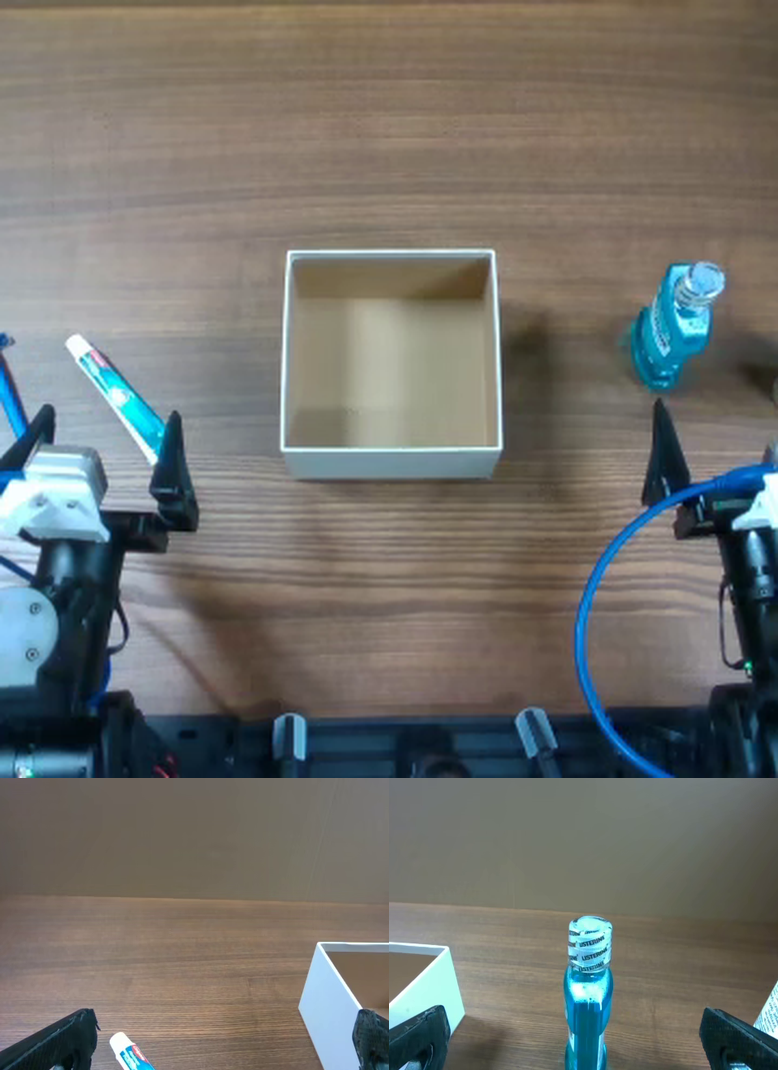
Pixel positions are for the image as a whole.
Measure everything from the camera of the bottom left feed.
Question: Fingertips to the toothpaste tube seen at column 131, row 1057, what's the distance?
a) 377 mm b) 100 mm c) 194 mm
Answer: c) 194 mm

